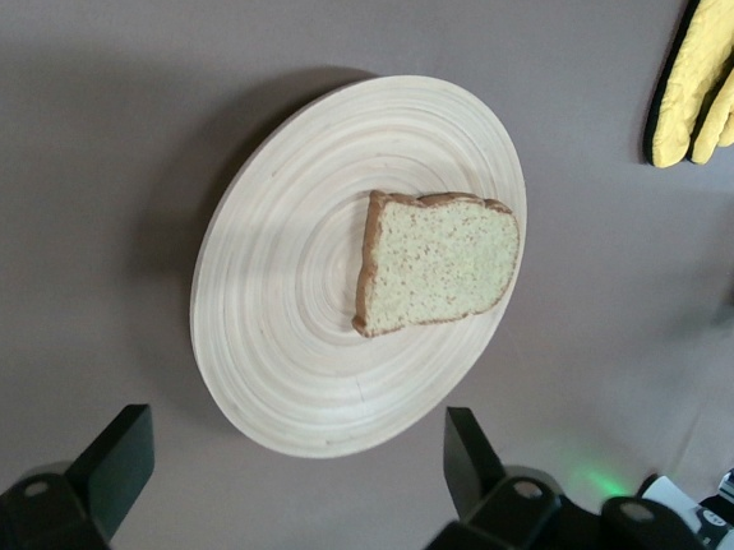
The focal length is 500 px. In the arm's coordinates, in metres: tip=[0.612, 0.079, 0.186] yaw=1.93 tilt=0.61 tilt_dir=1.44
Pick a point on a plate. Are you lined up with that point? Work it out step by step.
Plate: at (289, 320)
Going straight down, the gripper lands at: (155, 259)
Offset right in the image ≈ 0.084 m
Offset up in the image ≈ -0.064 m
Image right, in the arm's axes = (cos(yaw), sin(yaw)) = (cos(1.93), sin(1.93)) = (-0.352, 0.936)
Image up, in the arm's axes = (-sin(yaw), cos(yaw)) = (-0.936, -0.352)
Move = offset right × image right + offset up × image up = 0.084 × (-0.352, 0.936) + (-0.064) × (-0.936, -0.352) = (0.030, 0.101) m
New position = tip + move = (0.612, 0.079) + (0.030, 0.101) = (0.642, 0.180) m
Distance to move = √(0.030² + 0.101²) = 0.105 m
Lined up (within 0.02 m)? 0.105 ≥ 0.02, so no
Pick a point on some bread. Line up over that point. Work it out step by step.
Bread: at (441, 263)
Going straight down, the gripper lands at: (155, 259)
Offset right in the image ≈ 0.212 m
Offset up in the image ≈ -0.040 m
Image right, in the arm's axes = (cos(yaw), sin(yaw)) = (cos(1.93), sin(1.93)) = (-0.352, 0.936)
Image up, in the arm's axes = (-sin(yaw), cos(yaw)) = (-0.936, -0.352)
Move = offset right × image right + offset up × image up = 0.212 × (-0.352, 0.936) + (-0.040) × (-0.936, -0.352) = (-0.037, 0.213) m
New position = tip + move = (0.612, 0.079) + (-0.037, 0.213) = (0.575, 0.292) m
Distance to move = √((-0.037)² + 0.213²) = 0.216 m
Lined up to begin with (within 0.02 m)? 0.216 ≥ 0.02, so no
